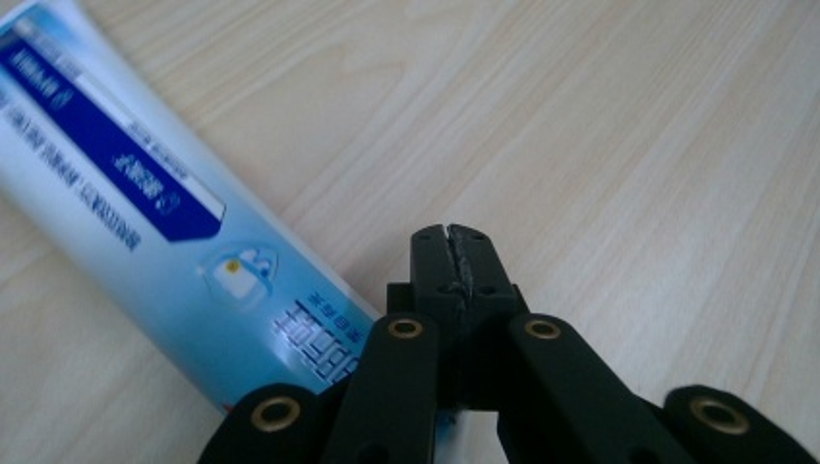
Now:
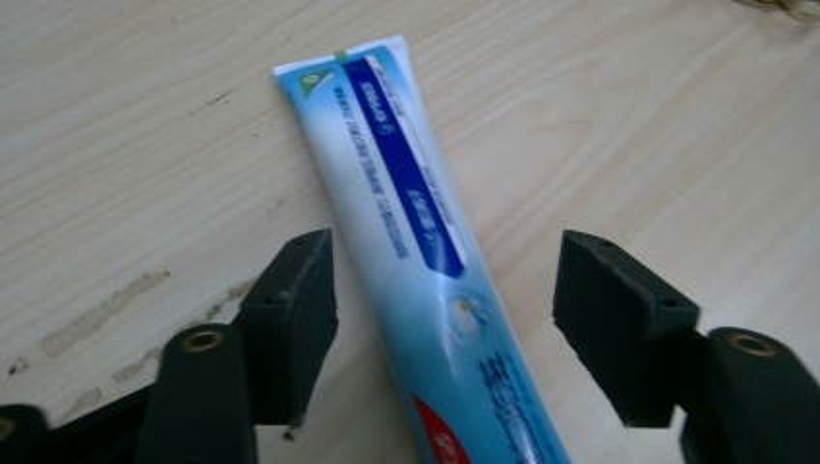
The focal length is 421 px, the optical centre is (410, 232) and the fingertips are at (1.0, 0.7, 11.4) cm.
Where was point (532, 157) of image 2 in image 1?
[333, 113]
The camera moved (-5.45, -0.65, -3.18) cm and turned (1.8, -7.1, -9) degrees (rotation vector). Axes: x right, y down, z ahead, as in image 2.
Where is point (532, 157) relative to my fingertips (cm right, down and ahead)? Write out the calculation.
Same point in image 1: (333, 113)
Lens distortion: small
With the camera's turn undone = (333, 113) rotated by (-1.8, 7.1, 9) degrees = (404, 122)
Shift in x = 404 - 532 = -128 px
Pixels from centre = 404 - 410 = -6 px
Depth = (focal length * move right - pixels from centre * move ahead) / shift = (421 * (-5.45) - (-6) * (-3.18)) / (-128) = (-2294.45 - 19.08) / (-128) = -2313.53 / (-128) = 18.1 cm
Right of the camera = (x - centre x) * depth / focal length = (532 - 410) * 18.1 / 421 = 5.2 cm
Down from the camera = (y - centre y) * depth / focal length = (157 - 232) * 18.1 / 421 = -3.2 cm
Offset = (right, down, depth) - fingertips = (5.2, -3.2, 18.1) - (1.0, 0.7, 11.4) = (4.2, -3.9, 6.7) cm
Between the fingers? no
